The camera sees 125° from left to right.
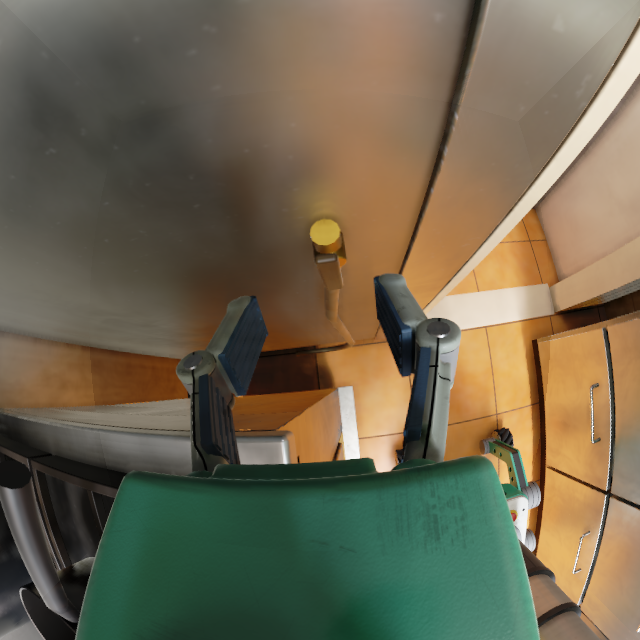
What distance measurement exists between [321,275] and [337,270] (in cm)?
1.4

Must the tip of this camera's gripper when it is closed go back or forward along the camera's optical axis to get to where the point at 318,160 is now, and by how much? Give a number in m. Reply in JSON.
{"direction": "forward", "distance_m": 0.031}

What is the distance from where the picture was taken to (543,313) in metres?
0.997

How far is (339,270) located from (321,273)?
0.013 m

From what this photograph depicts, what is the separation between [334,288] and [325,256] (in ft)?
0.201

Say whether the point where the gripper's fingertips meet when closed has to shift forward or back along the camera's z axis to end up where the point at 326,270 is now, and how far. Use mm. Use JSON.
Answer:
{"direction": "forward", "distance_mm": 76}

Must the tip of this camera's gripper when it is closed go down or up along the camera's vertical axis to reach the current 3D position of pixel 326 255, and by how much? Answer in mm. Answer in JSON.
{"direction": "up", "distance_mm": 41}

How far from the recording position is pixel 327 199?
0.659 ft

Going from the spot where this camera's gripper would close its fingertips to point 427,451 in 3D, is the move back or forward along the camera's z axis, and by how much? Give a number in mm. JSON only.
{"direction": "back", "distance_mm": 65}

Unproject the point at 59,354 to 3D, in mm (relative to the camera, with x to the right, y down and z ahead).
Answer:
(-667, 88, 540)

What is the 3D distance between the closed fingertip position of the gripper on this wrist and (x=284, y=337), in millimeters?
714

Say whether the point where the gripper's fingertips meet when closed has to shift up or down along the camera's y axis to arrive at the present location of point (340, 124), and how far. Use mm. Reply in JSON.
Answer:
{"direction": "up", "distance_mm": 101}

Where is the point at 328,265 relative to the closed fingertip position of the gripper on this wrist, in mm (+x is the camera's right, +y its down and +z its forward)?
(7, -36, 67)

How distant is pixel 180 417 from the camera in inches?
15.05

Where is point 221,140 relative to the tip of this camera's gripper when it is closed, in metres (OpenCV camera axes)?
(-0.051, -0.094, 0.003)

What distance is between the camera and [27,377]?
427mm

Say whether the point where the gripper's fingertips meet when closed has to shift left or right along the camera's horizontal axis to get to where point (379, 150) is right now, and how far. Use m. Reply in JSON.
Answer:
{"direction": "right", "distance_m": 0.036}

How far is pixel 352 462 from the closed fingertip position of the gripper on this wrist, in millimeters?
83

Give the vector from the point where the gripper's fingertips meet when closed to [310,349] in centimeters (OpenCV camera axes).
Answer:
(-3.2, 10.3, 88.8)

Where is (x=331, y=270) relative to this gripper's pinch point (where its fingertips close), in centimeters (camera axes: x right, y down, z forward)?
(0.9, -3.4, 7.7)
